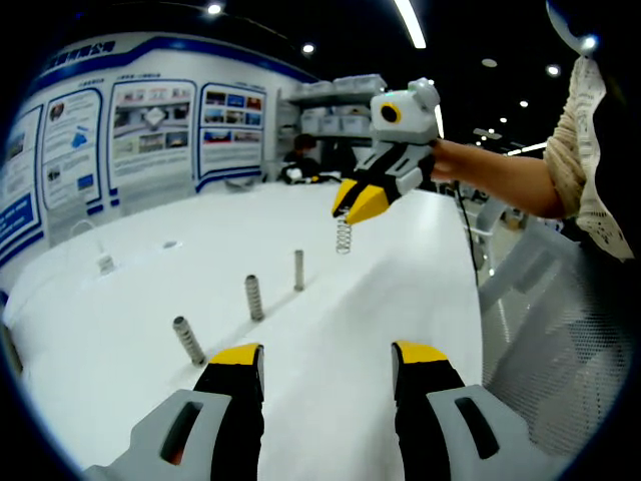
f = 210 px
more remote of the surface at (177, 164) and the surface at (368, 133)	surface at (368, 133)
distance between the surface at (217, 307) and the surface at (368, 133) (meters)	2.51
dist the surface at (177, 164) to the surface at (343, 274) (meters)	2.16
the surface at (435, 357) vs the surface at (343, 274) farther	surface at (343, 274)
